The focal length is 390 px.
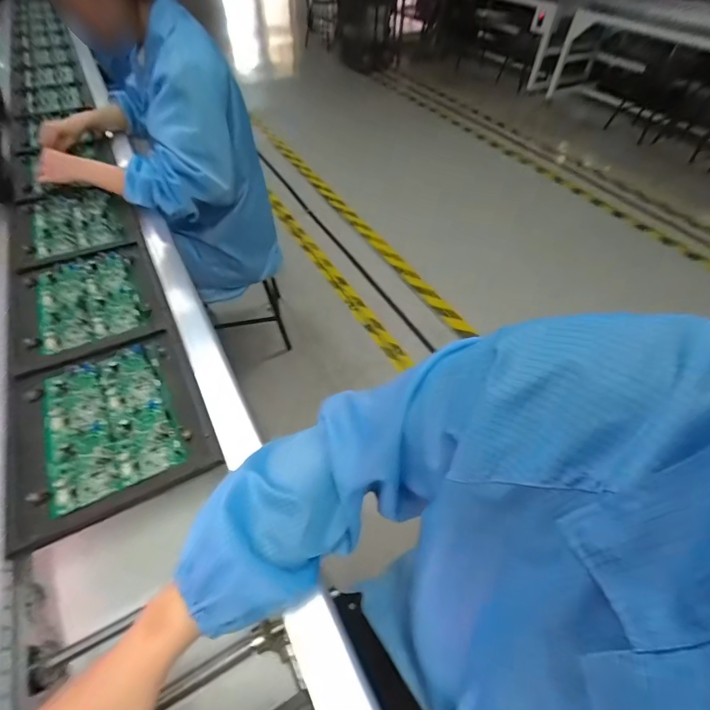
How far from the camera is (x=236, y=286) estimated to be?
1.231 metres

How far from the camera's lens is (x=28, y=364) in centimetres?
57.5

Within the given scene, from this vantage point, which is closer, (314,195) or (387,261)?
(387,261)

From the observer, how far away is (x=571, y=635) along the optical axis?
204 millimetres

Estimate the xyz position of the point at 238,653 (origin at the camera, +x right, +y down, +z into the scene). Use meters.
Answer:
(-0.125, 0.322, 0.420)

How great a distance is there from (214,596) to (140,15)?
1066mm

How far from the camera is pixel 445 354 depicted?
0.358 m

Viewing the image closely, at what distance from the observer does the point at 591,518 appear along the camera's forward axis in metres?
0.197

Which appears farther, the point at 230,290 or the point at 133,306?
the point at 230,290

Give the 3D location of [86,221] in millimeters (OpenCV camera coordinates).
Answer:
(-556, -275, 805)

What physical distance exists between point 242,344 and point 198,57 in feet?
2.933

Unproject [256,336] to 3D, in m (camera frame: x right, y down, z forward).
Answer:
(-0.379, -0.072, 1.496)

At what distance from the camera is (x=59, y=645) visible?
1.432 feet

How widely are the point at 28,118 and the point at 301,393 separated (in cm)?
121.9

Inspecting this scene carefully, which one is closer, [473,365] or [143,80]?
[473,365]

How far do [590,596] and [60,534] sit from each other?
0.512 metres

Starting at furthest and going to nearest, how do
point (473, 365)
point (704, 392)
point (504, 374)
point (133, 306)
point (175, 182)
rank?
point (175, 182)
point (133, 306)
point (473, 365)
point (504, 374)
point (704, 392)

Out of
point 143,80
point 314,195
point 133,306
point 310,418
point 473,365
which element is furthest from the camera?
point 314,195

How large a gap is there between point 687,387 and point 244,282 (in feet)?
3.873

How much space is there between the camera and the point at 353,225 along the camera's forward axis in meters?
2.134

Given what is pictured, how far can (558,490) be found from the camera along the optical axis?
0.225 m

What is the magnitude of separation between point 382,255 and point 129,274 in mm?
1431

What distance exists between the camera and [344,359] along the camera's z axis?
156.1cm
